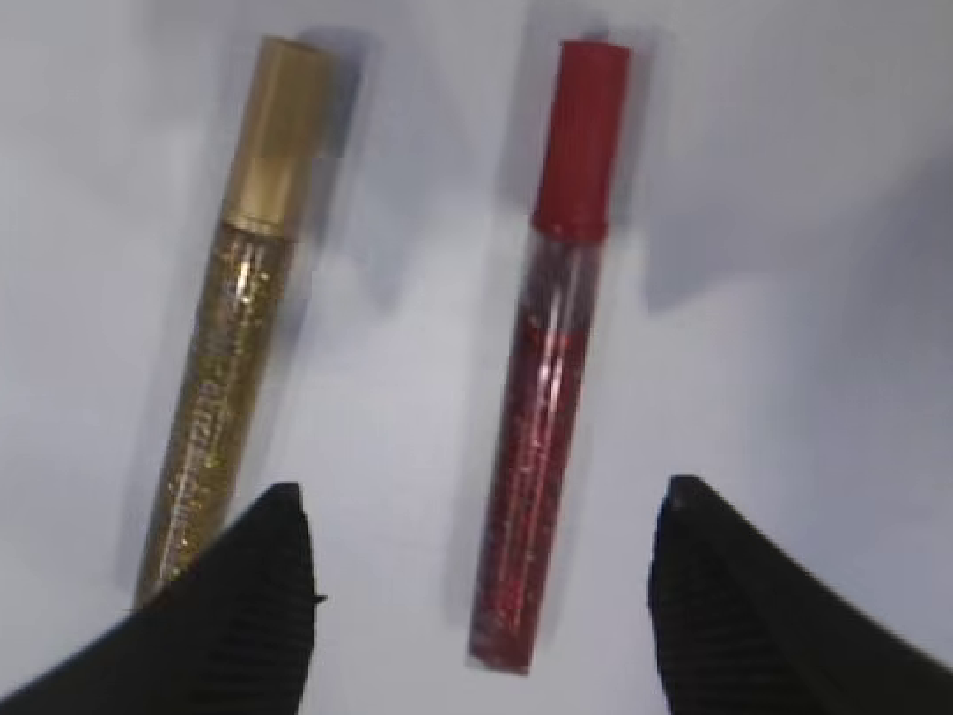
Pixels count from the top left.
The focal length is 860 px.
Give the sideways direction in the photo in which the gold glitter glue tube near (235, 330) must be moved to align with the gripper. right
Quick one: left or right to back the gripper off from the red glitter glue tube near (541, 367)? left
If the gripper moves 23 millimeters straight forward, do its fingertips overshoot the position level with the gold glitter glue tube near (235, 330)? No.
